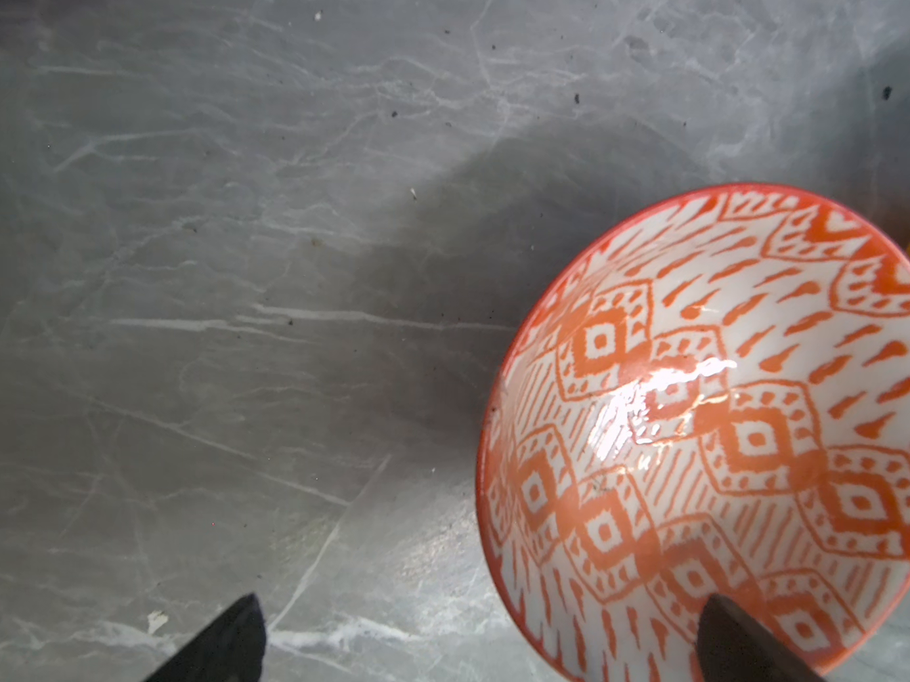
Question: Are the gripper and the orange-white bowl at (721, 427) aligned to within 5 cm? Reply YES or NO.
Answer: NO

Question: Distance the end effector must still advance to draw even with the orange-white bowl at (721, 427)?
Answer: 5.9 cm

